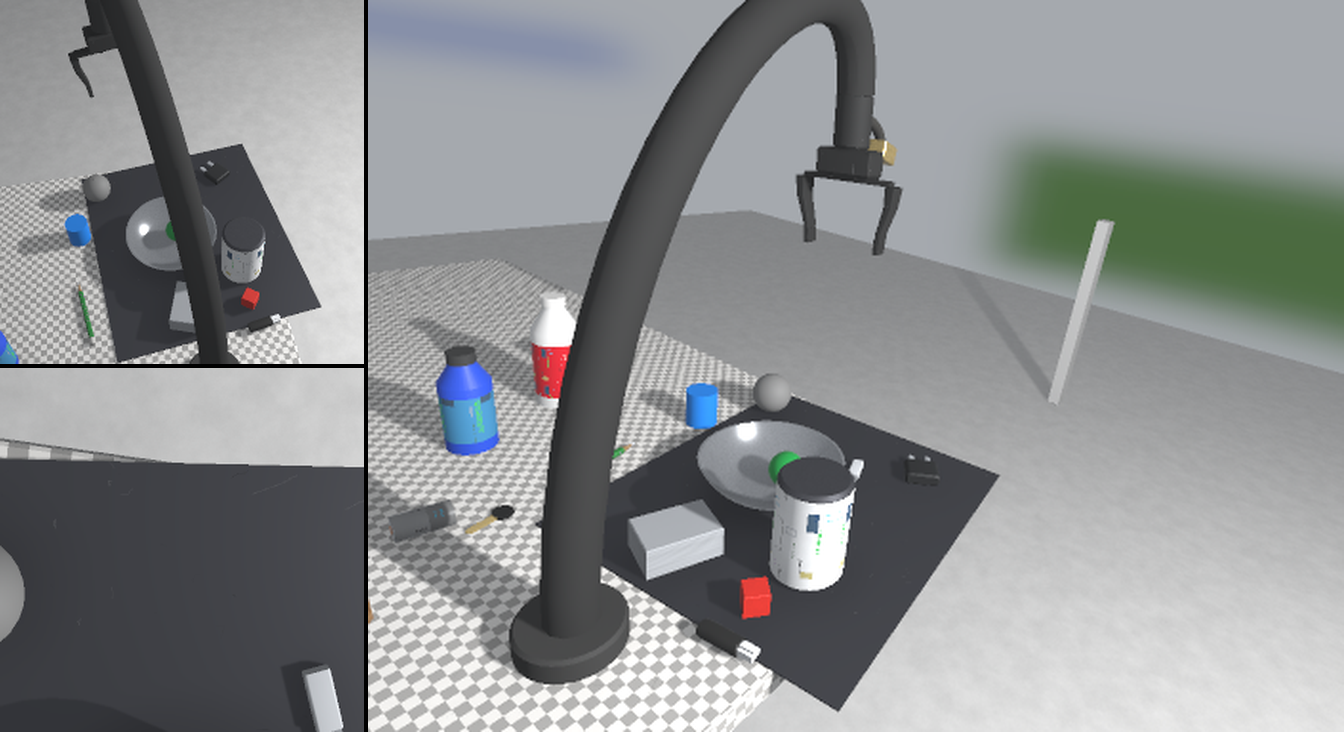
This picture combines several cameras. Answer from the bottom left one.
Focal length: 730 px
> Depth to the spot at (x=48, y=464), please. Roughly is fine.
36 centimeters
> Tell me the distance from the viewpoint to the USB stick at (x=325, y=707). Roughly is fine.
38 centimeters
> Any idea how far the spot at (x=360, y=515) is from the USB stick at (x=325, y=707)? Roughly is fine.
10 centimeters
